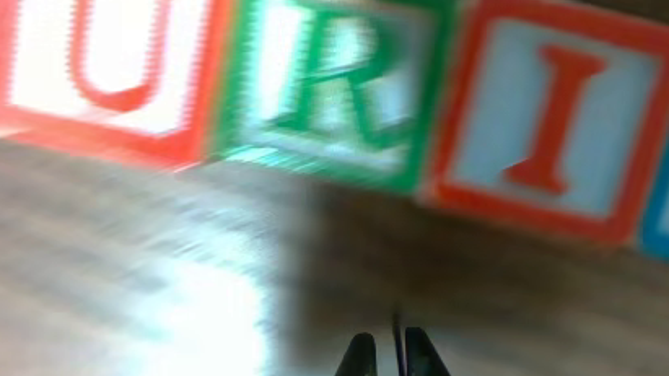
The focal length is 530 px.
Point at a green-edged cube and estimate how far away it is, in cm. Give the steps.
Pixel: (344, 28)
Edge pixels: (232, 52), (438, 91)
Apparent span = sqrt((438 - 232)^2 + (91 - 52)^2) = 210 px
True span ≈ 2.8 cm
Depth = focal length * true span / apparent span = 530 * 2.8 / 210 = 7.1 cm
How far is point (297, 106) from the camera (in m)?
0.07
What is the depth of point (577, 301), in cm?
10.6
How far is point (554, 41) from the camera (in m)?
0.07
